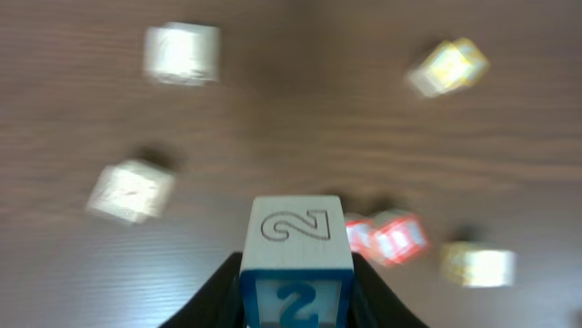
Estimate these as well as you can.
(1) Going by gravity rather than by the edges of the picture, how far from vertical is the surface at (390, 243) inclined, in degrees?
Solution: 88
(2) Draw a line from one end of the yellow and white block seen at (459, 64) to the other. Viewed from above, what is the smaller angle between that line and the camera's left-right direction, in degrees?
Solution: 27
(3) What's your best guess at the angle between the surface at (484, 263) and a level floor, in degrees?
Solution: 4
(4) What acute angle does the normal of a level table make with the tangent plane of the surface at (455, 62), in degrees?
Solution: 86
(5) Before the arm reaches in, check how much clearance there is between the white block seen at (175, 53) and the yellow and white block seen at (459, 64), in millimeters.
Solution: 158
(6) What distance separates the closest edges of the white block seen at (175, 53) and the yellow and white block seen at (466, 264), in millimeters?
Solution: 248
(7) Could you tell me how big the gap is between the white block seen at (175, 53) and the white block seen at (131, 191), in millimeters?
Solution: 59
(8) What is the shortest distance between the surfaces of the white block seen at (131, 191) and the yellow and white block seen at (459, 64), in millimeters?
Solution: 208
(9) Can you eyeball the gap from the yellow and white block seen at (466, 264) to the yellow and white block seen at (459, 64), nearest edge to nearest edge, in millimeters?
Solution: 131
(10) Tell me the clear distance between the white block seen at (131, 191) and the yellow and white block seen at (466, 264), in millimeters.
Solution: 242
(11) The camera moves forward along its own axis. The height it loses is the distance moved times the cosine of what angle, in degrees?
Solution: 12
